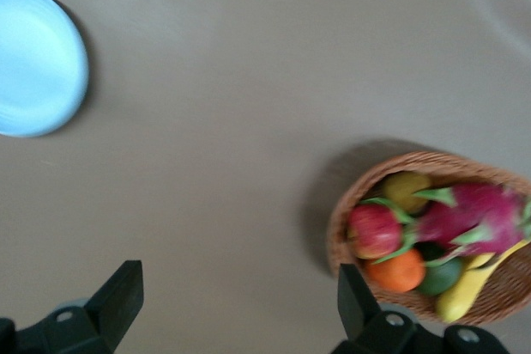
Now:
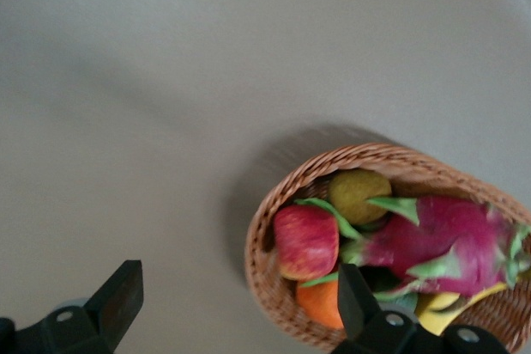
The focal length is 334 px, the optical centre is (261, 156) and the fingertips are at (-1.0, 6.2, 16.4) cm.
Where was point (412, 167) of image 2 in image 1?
[442, 165]
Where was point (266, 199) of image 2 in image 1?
[339, 203]
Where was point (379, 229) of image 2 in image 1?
[425, 214]
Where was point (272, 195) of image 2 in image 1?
[344, 200]
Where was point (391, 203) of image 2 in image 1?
[431, 193]
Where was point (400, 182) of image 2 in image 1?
[433, 176]
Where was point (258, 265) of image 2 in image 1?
[338, 253]
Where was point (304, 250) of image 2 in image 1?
[376, 236]
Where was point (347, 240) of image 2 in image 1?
[403, 224]
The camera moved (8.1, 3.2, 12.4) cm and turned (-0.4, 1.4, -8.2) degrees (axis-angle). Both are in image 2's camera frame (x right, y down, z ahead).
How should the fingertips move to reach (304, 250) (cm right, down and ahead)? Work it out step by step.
In image 1: (376, 236)
Lens distortion: small
Without the rotation = (376, 236) rotated by (0.4, -1.4, 8.2) degrees = (355, 248)
Parallax in x = 355 - 304 = 51 px
Pixels from centre = 355 - 261 = 94 px
Depth = (focal length * move right - pixels from centre * move ahead) / parallax = (334 * 8.1 - 94 * 12.4) / 51 = (2705.4 - 1165.6) / 51 = 1539.8 / 51 = 30.2 cm
Right of the camera = (x - centre x) * depth / focal length = (304 - 261) * 30.2 / 334 = 3.9 cm
Down from the camera = (y - centre y) * depth / focal length = (250 - 156) * 30.2 / 334 = 8.5 cm
From the fingertips = (right, down, depth) - fingertips = (3.9, 8.5, 30.2) - (-1.0, 6.2, 16.4) = (4.9, 2.3, 13.8) cm
Between the fingers? no
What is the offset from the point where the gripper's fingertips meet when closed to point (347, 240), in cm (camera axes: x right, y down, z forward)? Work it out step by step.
In image 1: (403, 224)
Lens distortion: small
Without the rotation = (403, 224) rotated by (0.4, -1.4, 8.2) degrees = (382, 240)
Parallax in x = 382 - 347 = 35 px
Pixels from centre = 382 - 261 = 121 px
Depth = (focal length * move right - pixels from centre * move ahead) / parallax = (334 * 8.1 - 121 * 12.4) / 35 = (2705.4 - 1500.4) / 35 = 1205 / 35 = 34.4 cm
Right of the camera = (x - centre x) * depth / focal length = (347 - 261) * 34.4 / 334 = 8.9 cm
Down from the camera = (y - centre y) * depth / focal length = (240 - 156) * 34.4 / 334 = 8.7 cm
From the fingertips = (right, down, depth) - fingertips = (8.9, 8.7, 34.4) - (-1.0, 6.2, 16.4) = (9.9, 2.5, 18.0) cm
Between the fingers? no
